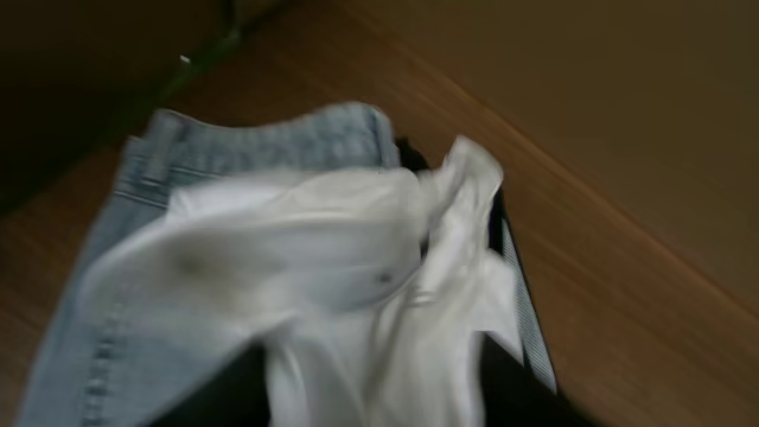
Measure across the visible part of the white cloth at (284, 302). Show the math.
Physical span ≈ 28.8 cm
Edges: (131, 321), (512, 275)
Span in pixels = √((512 - 131)² + (321 - 275)²) = 384 px
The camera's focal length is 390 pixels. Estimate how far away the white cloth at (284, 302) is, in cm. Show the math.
Distance from the camera = focal length · physical span / span in pixels = 390 · 28.8 / 384 = 29.2 cm
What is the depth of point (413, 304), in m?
0.29
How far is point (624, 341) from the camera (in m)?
0.36
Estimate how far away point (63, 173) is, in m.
0.29
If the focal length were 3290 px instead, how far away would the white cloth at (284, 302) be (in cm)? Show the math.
Distance from the camera = focal length · physical span / span in pixels = 3290 · 28.8 / 384 = 246.8 cm
